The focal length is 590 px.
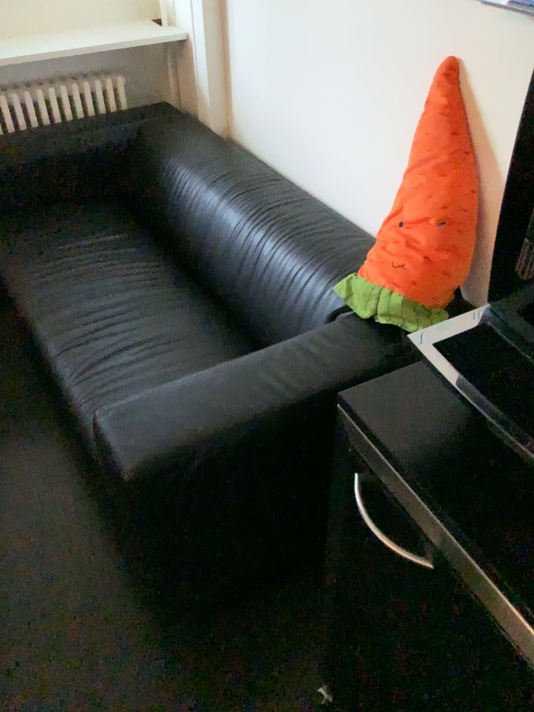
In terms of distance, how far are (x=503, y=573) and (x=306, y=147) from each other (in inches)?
58.0

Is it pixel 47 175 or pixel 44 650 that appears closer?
pixel 44 650

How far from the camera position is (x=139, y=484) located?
1015 millimetres

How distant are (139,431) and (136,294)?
2.77 feet

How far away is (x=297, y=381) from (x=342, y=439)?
0.24 metres

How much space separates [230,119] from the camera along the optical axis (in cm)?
223

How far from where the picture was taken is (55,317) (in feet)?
5.63

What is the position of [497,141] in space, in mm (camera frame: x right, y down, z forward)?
(441, -393, 1124)

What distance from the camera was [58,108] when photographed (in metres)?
2.40

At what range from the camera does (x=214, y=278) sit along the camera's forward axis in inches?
72.0

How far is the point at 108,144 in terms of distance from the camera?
2252 mm

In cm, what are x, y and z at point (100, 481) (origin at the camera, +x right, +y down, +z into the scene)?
(-39, 32, 140)

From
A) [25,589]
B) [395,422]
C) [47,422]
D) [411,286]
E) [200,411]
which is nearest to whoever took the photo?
[395,422]

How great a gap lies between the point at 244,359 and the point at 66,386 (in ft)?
1.79

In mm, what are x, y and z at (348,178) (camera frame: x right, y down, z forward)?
(225, -469, 1625)

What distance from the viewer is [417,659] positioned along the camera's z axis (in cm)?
78

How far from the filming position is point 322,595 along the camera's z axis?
147 cm

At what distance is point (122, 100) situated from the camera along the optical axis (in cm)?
257

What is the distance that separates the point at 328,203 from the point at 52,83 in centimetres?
141

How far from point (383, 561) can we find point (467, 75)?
927mm

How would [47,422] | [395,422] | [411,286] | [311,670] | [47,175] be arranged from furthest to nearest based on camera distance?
[47,175] → [47,422] → [311,670] → [411,286] → [395,422]

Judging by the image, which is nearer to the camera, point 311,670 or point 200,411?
point 200,411

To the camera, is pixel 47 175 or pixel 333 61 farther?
pixel 47 175
